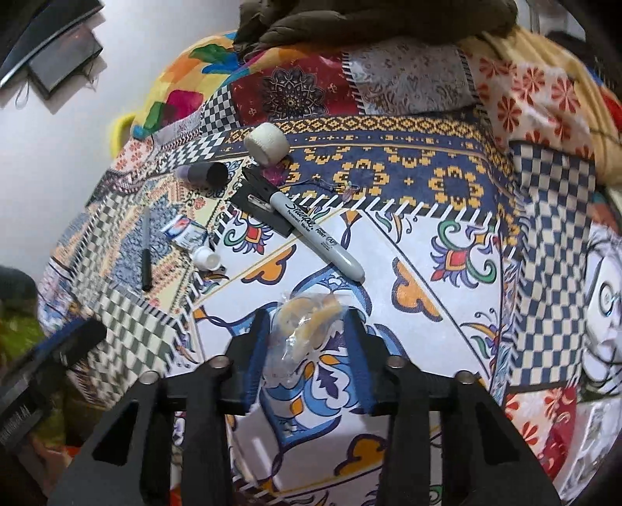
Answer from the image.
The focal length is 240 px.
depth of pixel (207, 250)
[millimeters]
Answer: 164 millimeters.
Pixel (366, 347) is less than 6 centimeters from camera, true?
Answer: No.
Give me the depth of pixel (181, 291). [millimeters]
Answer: 175 millimeters.
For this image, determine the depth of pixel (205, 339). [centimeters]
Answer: 14.9 centimeters.
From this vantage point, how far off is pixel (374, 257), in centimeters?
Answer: 13.7 centimeters.
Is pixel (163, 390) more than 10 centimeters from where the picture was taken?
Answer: No.
